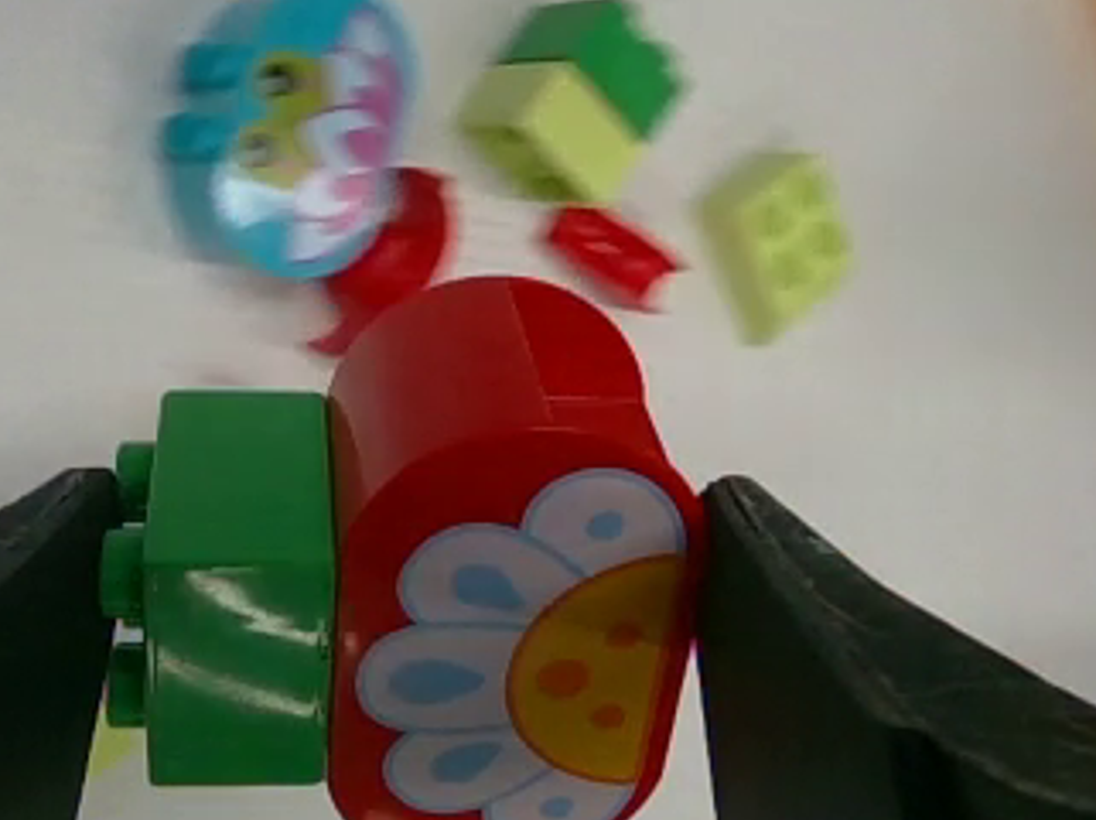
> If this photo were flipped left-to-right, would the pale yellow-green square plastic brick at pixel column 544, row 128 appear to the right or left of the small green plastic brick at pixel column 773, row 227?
right
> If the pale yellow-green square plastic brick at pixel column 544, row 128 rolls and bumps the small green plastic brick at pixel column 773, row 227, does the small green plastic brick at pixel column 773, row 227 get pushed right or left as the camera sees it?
right
